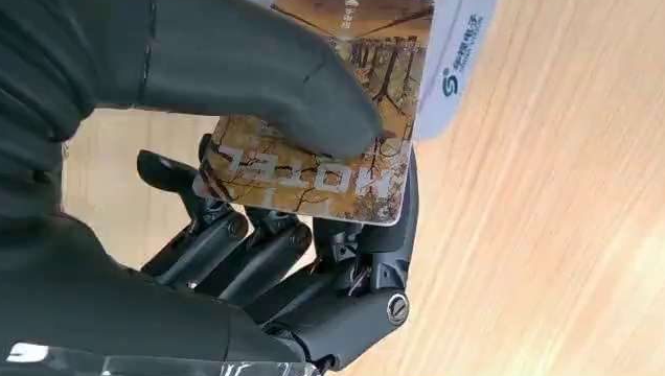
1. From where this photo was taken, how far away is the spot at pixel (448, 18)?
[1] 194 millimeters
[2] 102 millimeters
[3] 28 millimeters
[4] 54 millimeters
1
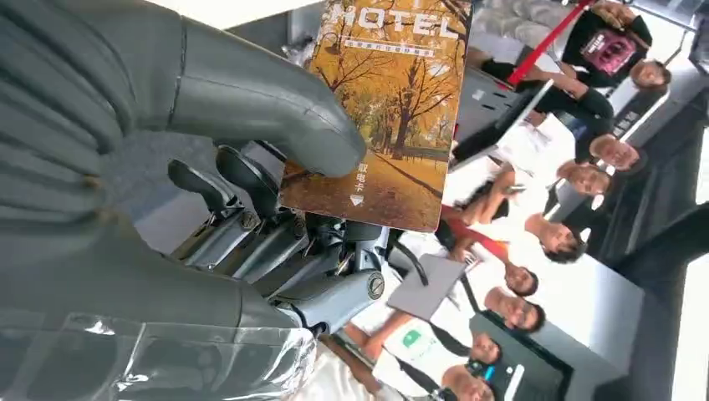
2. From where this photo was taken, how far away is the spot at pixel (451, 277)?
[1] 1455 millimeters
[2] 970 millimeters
1
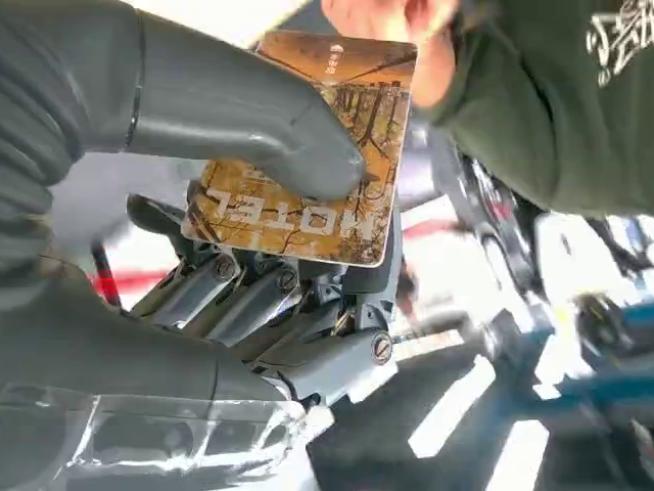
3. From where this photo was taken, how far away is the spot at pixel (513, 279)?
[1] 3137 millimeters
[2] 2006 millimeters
2
